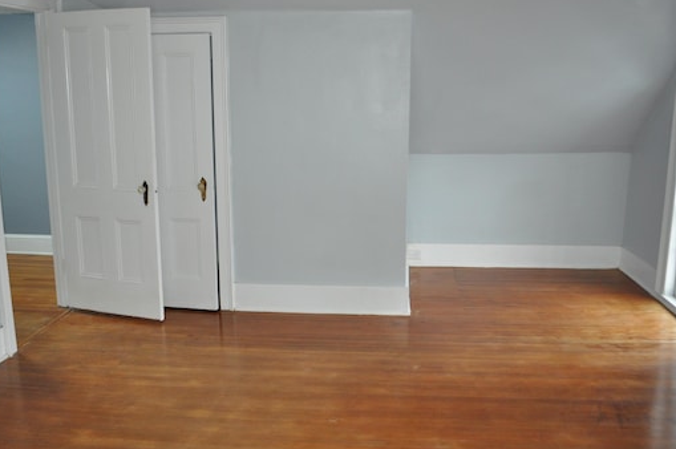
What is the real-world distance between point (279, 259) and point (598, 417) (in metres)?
2.48

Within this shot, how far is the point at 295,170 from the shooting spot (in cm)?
505

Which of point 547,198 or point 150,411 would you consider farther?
point 547,198

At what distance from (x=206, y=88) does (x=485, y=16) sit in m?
1.99

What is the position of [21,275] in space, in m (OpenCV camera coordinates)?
(-2.77, 0.45, 6.08)

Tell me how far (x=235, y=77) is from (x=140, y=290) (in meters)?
1.64

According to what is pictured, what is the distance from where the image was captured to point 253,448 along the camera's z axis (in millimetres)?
3287

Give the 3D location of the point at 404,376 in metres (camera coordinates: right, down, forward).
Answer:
(0.39, 0.89, 4.08)

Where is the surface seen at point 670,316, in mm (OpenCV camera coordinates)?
(2384, 663, 5067)

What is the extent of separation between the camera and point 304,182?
506cm

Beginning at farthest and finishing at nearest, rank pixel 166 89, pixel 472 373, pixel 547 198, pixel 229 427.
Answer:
pixel 547 198 → pixel 166 89 → pixel 472 373 → pixel 229 427

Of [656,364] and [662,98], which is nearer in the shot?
[656,364]

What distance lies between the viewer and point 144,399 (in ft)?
12.4

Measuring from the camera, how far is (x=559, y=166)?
6.20 m

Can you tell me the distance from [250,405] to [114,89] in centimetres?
234

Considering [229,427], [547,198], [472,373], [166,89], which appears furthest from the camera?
[547,198]

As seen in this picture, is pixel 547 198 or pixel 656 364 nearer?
pixel 656 364

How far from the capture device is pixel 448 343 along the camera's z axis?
4583 millimetres

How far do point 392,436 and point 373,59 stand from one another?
2.60m

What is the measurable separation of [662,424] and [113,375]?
9.84ft

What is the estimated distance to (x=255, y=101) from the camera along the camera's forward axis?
16.3 ft

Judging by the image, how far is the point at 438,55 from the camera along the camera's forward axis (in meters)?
5.19

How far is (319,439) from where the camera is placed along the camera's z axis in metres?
3.37
